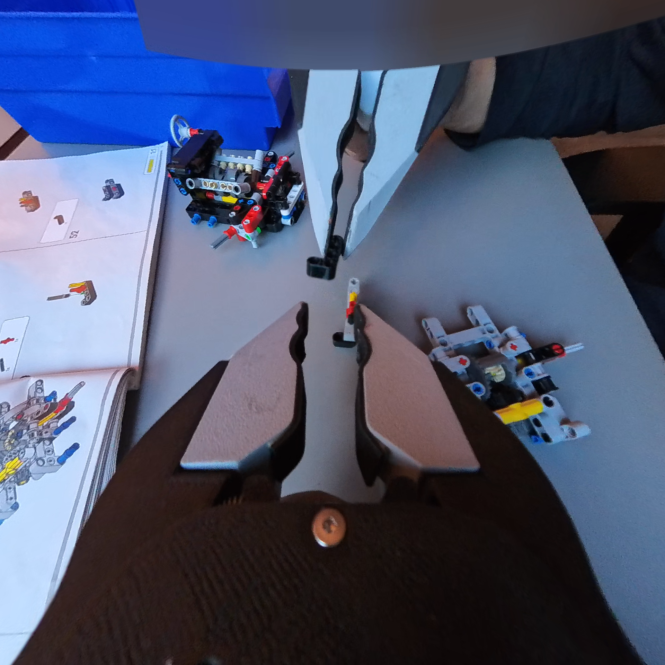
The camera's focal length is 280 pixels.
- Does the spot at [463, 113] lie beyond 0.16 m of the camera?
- yes
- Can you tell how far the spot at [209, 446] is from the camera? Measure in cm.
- 7 cm, roughly.
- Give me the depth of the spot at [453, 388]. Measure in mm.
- 84 mm.
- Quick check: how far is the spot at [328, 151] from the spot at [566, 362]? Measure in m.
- Estimated: 0.19 m.
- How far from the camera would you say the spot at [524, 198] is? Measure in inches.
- 10 in, roughly.
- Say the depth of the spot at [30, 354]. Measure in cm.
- Close to 19 cm.
